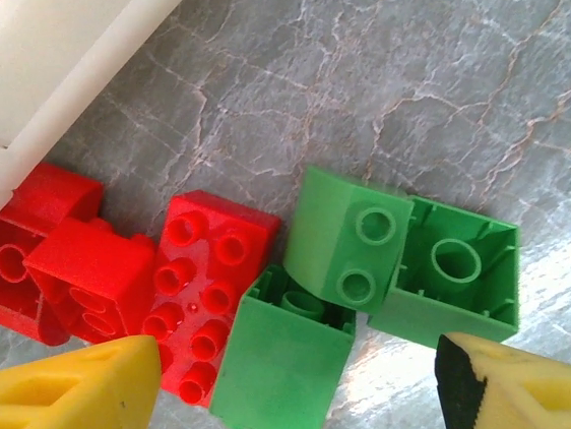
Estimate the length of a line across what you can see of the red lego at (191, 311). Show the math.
Physical span ≈ 6.4 cm
Opposite edges: (165, 389), (229, 201)
Span in the image = √((229 − 165)² + (389 − 201)²) = 199 px
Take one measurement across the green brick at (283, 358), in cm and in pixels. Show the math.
Physical span ≈ 3.1 cm
Opposite edges: (229, 339), (338, 379)
Span in the image = √((338 − 229)² + (379 − 339)²) = 116 px
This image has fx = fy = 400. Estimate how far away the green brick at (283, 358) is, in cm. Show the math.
Depth = focal length × physical span ÷ span in the image = 400 × 3.1 ÷ 116 = 10.7 cm
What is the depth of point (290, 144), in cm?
13.0
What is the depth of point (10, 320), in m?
0.137
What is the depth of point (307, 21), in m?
0.123
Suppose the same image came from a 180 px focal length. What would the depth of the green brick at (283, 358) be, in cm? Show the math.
Depth = focal length × physical span ÷ span in the image = 180 × 3.1 ÷ 116 = 4.8 cm
